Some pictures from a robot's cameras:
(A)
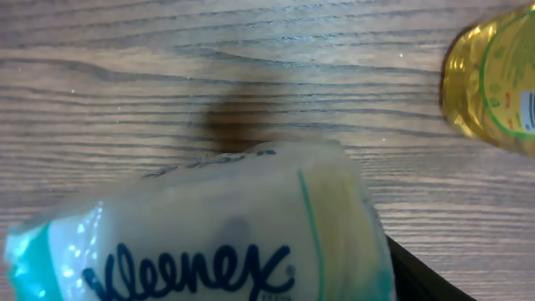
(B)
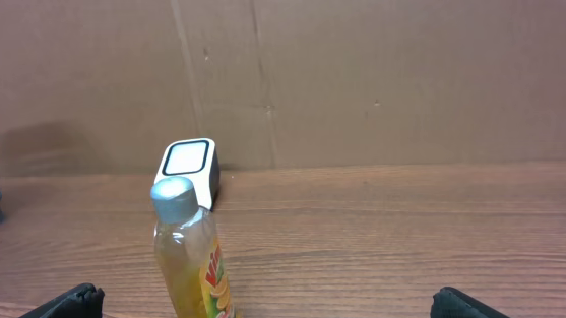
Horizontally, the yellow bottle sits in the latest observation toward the left.
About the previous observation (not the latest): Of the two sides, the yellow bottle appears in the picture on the right.
